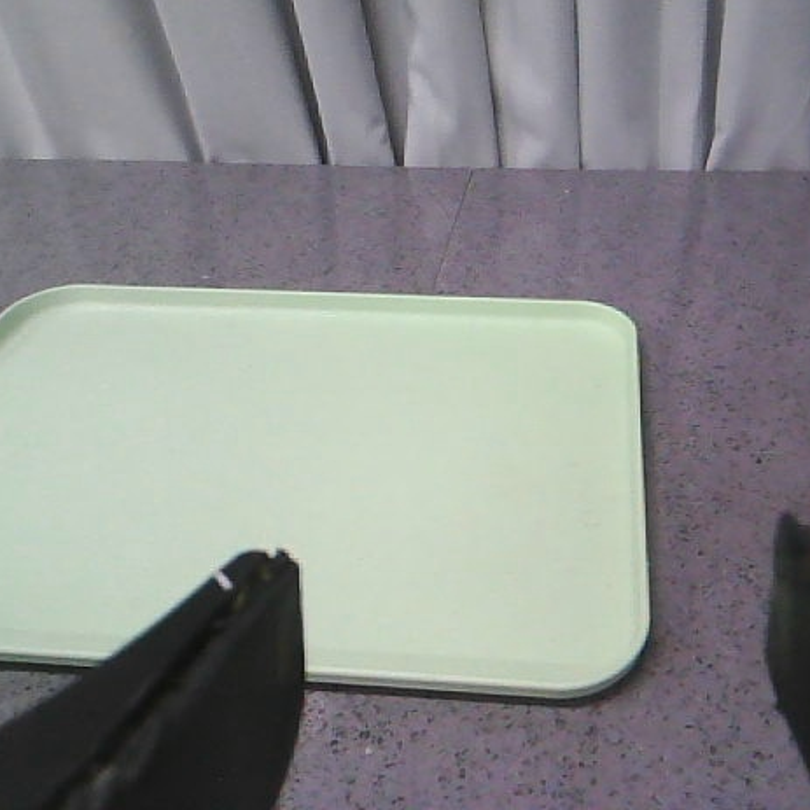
- the tray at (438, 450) horizontal side vs hand: Left
- the tray forward distance from tips along the gripper's pointing direction: 28.4 centimeters
